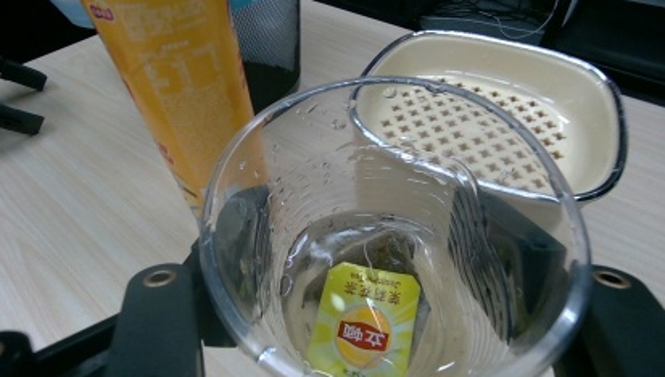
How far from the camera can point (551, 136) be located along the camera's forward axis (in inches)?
8.62

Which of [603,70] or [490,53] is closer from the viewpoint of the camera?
[490,53]

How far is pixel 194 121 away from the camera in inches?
7.64

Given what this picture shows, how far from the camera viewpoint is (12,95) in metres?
0.432

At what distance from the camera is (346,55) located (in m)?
0.486

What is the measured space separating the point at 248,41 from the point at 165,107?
24.3cm

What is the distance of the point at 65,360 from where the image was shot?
0.203ft

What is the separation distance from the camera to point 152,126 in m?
0.201

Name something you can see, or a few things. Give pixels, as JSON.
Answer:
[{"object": "glass", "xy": [392, 194]}]

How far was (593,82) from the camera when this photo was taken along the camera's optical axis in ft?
0.708

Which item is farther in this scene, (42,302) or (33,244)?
(33,244)

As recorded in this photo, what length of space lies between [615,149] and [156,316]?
8.66 inches

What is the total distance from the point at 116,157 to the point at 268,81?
18.0 cm

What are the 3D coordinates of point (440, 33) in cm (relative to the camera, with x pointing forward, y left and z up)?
(25.3, -7.8, 11.3)

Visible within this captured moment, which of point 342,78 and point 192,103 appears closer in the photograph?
point 192,103

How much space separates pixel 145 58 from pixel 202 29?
3.0 centimetres

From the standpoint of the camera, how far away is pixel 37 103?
1.385 feet

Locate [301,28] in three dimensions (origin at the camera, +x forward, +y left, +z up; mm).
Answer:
(540, 47, 249)
